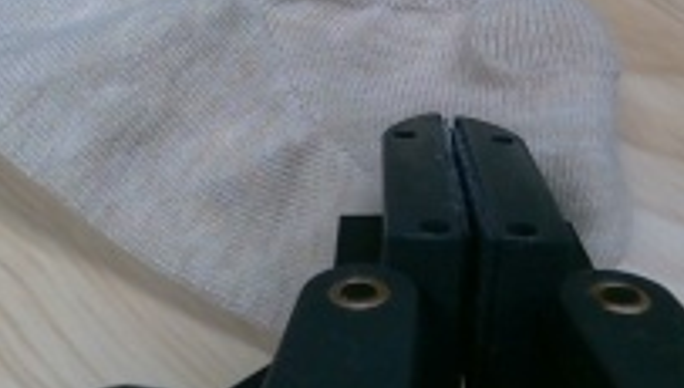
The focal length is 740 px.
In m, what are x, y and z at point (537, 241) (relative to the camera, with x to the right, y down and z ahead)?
(0.019, 0.005, 0.072)

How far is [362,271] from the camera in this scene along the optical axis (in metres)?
0.072

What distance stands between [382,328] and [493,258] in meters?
0.015

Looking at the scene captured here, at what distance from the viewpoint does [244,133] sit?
9.9 cm

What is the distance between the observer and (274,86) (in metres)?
0.103

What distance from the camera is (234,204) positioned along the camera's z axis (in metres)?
0.096

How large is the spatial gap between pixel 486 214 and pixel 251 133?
37 mm

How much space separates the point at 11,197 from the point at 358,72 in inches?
2.18

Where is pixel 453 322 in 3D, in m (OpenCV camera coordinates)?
(0.011, 0.013, 0.075)

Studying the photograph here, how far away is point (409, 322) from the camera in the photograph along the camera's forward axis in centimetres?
6.5

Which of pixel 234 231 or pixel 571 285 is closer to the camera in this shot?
pixel 571 285

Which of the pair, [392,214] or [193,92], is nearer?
[392,214]

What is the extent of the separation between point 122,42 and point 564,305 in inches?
2.78

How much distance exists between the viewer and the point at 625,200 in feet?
0.344

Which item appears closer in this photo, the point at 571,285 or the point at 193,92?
the point at 571,285

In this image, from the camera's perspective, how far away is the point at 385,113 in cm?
10.1

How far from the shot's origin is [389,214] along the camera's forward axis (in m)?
0.077

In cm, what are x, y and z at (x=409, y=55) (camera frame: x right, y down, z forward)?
(1.0, -2.0, 10.7)

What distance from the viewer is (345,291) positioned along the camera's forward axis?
7.1 cm
